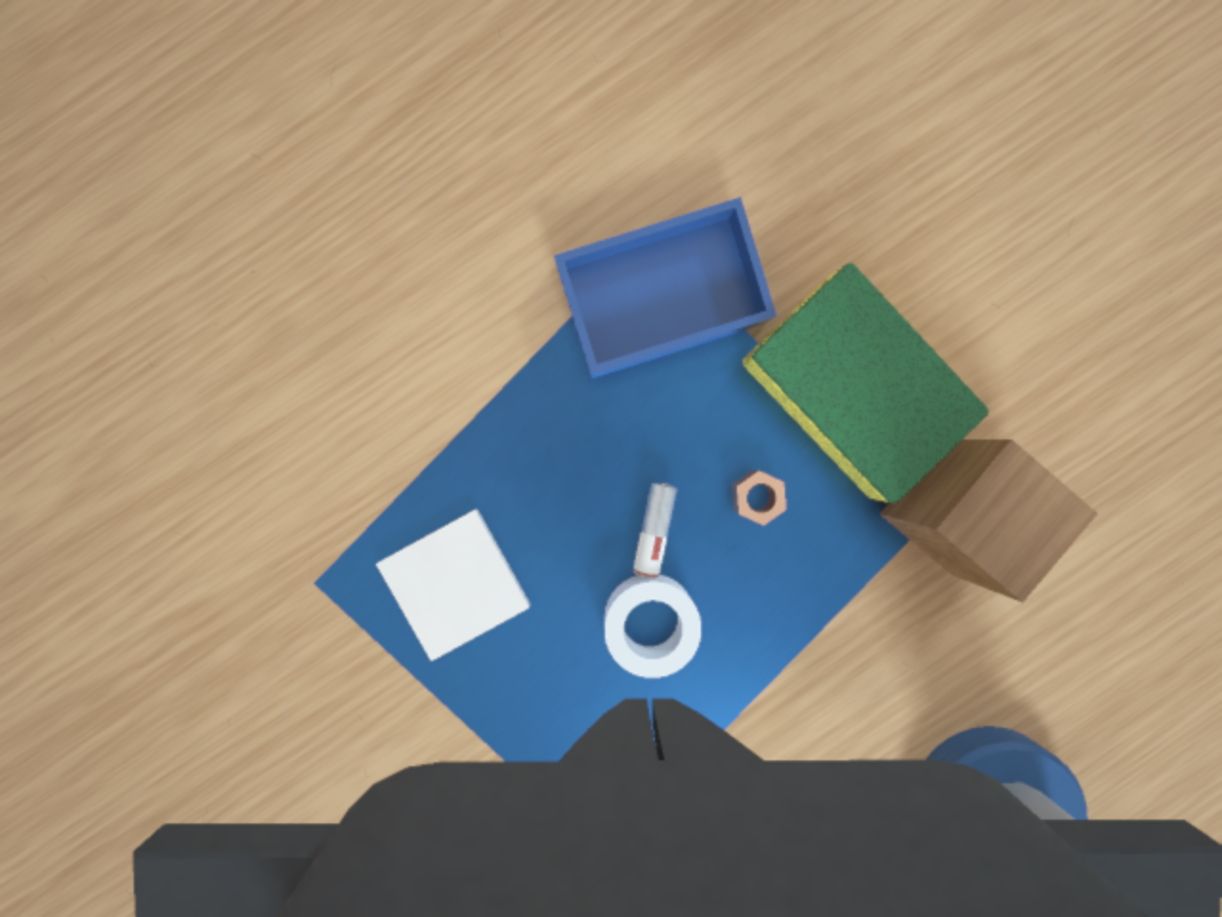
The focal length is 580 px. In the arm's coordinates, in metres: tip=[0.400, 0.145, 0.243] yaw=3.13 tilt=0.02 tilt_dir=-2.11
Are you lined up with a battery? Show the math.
Battery: pixel (655, 530)
Where the gripper would land: (617, 542)
Error right in the picture ≈ 0.020 m
Error up in the picture ≈ 0.009 m
Picture right, in the arm's axes = (cos(yaw), sin(yaw)) = (cos(3.13), sin(3.13)) = (-1.000, 0.012)
Picture up, in the arm's axes = (-sin(yaw), cos(yaw)) = (-0.012, -1.000)
Move = error right × picture right + error up × picture up = 0.020 × (-1.000, 0.012) + 0.009 × (-0.012, -1.000) = (-0.020, -0.009) m
New position = tip + move = (0.400, 0.145) + (-0.020, -0.009) = (0.380, 0.136) m
Distance to move = √((-0.020)² + (-0.009)²) = 0.022 m
Lined up (within 0.02 m)? 0.022 ≥ 0.02, so no
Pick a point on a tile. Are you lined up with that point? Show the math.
Tile: pixel (453, 585)
Where the gripper would land: (617, 542)
Error right in the picture ≈ -0.091 m
Error up in the picture ≈ -0.022 m
Picture right, in the arm's axes = (cos(yaw), sin(yaw)) = (cos(3.13), sin(3.13)) = (-1.000, 0.012)
Picture up, in the arm's axes = (-sin(yaw), cos(yaw)) = (-0.012, -1.000)
Move = error right × picture right + error up × picture up = -0.091 × (-1.000, 0.012) + (-0.022) × (-0.012, -1.000) = (0.091, 0.021) m
New position = tip + move = (0.400, 0.145) + (0.091, 0.021) = (0.491, 0.166) m
Distance to move = √(0.091² + 0.021²) = 0.093 m
Lined up (within 0.02 m)? 0.093 ≥ 0.02, so no
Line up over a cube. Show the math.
Cube: pixel (991, 516)
Where the gripper would land: (617, 542)
Error right in the picture ≈ 0.176 m
Error up in the picture ≈ 0.022 m
Picture right, in the arm's axes = (cos(yaw), sin(yaw)) = (cos(3.13), sin(3.13)) = (-1.000, 0.012)
Picture up, in the arm's axes = (-sin(yaw), cos(yaw)) = (-0.012, -1.000)
Move = error right × picture right + error up × picture up = 0.176 × (-1.000, 0.012) + 0.022 × (-0.012, -1.000) = (-0.176, -0.020) m
New position = tip + move = (0.400, 0.145) + (-0.176, -0.020) = (0.224, 0.125) m
Distance to move = √((-0.176)² + (-0.020)²) = 0.177 m
Lined up already (within 0.02 m)? 0.177 ≥ 0.02, so no
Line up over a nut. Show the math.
Nut: pixel (774, 499)
Where the gripper would land: (617, 542)
Error right in the picture ≈ 0.086 m
Error up in the picture ≈ 0.025 m
Picture right, in the arm's axes = (cos(yaw), sin(yaw)) = (cos(3.13), sin(3.13)) = (-1.000, 0.012)
Picture up, in the arm's axes = (-sin(yaw), cos(yaw)) = (-0.012, -1.000)
Move = error right × picture right + error up × picture up = 0.086 × (-1.000, 0.012) + 0.025 × (-0.012, -1.000) = (-0.086, -0.024) m
New position = tip + move = (0.400, 0.145) + (-0.086, -0.024) = (0.314, 0.121) m
Distance to move = √((-0.086)² + (-0.024)²) = 0.089 m
Lined up already (within 0.02 m)? 0.089 ≥ 0.02, so no
